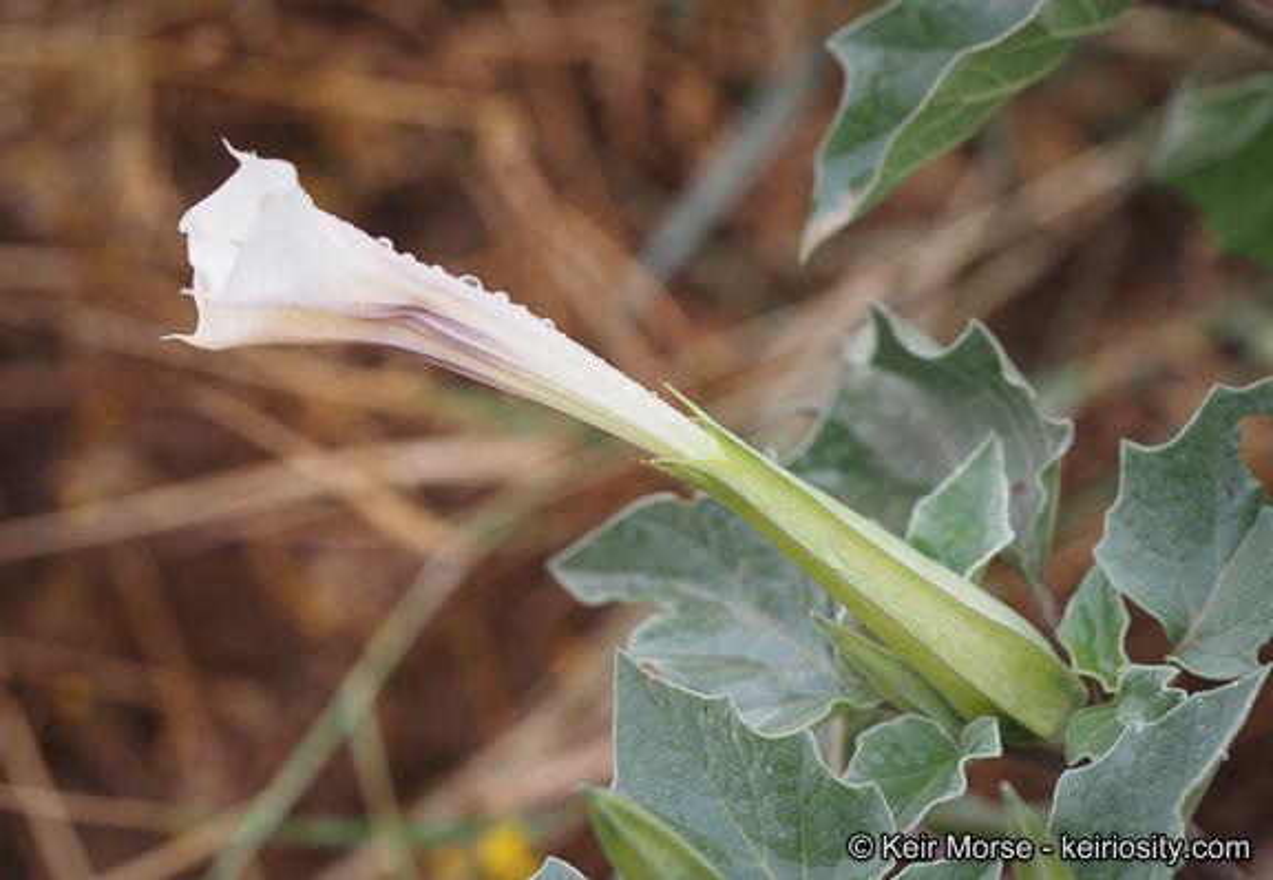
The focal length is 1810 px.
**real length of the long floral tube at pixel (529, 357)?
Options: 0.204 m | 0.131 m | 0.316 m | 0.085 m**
0.131 m

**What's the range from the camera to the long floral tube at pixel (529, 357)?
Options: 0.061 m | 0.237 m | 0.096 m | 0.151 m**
0.237 m

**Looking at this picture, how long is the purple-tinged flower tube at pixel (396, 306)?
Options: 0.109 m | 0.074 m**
0.074 m

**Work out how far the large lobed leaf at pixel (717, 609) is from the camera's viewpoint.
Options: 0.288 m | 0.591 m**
0.288 m

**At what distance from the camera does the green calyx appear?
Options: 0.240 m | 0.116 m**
0.240 m

